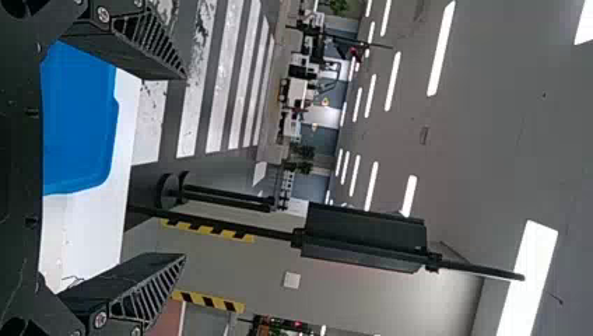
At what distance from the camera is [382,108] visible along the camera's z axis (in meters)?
7.148

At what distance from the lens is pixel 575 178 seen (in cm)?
179.1

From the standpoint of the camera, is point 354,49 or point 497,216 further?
point 354,49

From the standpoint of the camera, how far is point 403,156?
5012 mm

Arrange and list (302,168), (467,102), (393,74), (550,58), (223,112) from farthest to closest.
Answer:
(302,168) > (393,74) > (223,112) > (467,102) > (550,58)

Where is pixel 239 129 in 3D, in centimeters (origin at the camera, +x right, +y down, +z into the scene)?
(-88.0, -57.7, 468.1)

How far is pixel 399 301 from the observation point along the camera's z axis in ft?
8.084

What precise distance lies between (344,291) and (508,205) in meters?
1.446

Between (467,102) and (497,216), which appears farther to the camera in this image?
(467,102)

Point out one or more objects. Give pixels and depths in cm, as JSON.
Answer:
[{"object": "blue bin", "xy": [80, 119], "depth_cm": 40.5}]

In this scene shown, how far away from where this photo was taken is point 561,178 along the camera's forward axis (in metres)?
1.886

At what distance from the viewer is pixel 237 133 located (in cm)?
459.7

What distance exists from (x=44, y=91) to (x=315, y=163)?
12.807 metres

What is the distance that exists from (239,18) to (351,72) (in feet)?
31.484

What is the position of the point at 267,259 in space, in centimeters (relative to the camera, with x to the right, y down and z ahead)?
(-23.8, 76.1, 248.0)

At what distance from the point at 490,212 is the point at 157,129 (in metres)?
2.733

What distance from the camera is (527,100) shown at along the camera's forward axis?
233.5 centimetres

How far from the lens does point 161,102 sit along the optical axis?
85.24 inches
